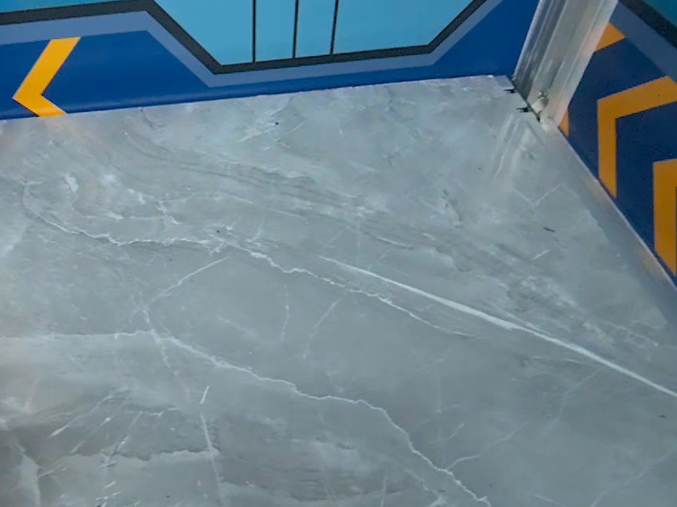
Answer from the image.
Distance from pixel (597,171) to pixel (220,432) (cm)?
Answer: Measured point to point, pixel (220,432) and pixel (597,171) are 42.2 cm apart.
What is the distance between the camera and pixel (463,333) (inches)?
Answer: From where the picture was taken, pixel (463,333) is about 14.2 in away.
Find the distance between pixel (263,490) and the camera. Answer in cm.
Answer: The distance between the lens and pixel (263,490) is 27.2 cm.
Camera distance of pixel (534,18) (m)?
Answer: From the viewpoint of this photo, pixel (534,18) is 0.593 m away.
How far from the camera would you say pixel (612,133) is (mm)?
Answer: Along the camera's viewing axis, pixel (612,133) is 547 mm out.
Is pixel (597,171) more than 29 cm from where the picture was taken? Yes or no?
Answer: Yes.
